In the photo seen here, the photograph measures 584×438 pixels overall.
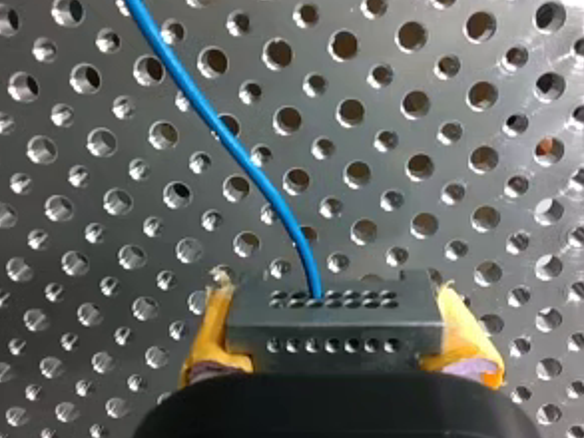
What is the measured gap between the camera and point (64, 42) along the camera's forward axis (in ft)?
0.617

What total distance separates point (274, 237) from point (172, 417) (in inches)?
4.89

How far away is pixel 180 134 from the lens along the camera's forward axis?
19.5cm

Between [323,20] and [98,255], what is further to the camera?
[98,255]

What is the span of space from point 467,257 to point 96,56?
0.445 feet

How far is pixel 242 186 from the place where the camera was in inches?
8.13

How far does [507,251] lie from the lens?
19.9cm

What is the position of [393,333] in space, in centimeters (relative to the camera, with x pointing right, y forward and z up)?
(1.9, 10.9, -2.1)

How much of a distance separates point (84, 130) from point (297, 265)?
3.24 inches

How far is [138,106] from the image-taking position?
0.632 feet

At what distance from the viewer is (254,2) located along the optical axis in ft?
0.589

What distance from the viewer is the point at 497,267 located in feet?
0.670

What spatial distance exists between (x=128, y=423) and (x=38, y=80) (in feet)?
0.428

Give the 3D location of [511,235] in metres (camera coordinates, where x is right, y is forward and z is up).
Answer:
(0.074, 0.198, -0.006)

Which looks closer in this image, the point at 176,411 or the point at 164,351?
the point at 176,411

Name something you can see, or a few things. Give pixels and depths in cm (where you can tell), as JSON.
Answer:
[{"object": "perforated table", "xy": [547, 122], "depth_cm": 18.4}, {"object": "grey connector", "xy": [337, 313], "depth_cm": 11.3}, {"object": "blue cable", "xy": [226, 142]}]

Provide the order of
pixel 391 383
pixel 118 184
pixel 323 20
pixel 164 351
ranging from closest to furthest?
pixel 391 383, pixel 323 20, pixel 118 184, pixel 164 351

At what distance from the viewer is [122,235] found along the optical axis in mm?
209
